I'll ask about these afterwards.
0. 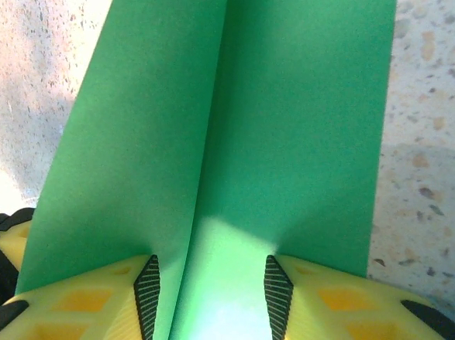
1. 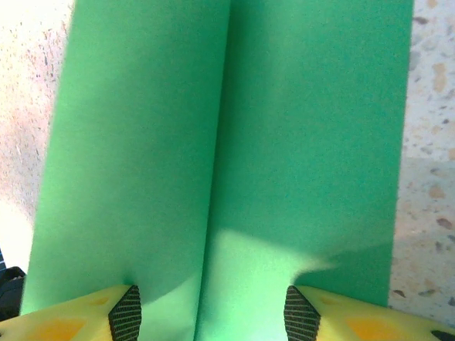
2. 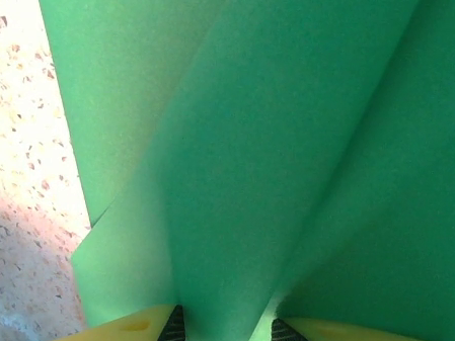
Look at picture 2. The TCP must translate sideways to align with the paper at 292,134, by 1 cm to the right.
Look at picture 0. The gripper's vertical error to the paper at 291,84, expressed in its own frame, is 6 cm up.
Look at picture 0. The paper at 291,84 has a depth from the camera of 8 cm.
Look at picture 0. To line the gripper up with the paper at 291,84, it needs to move 2 cm to the right.
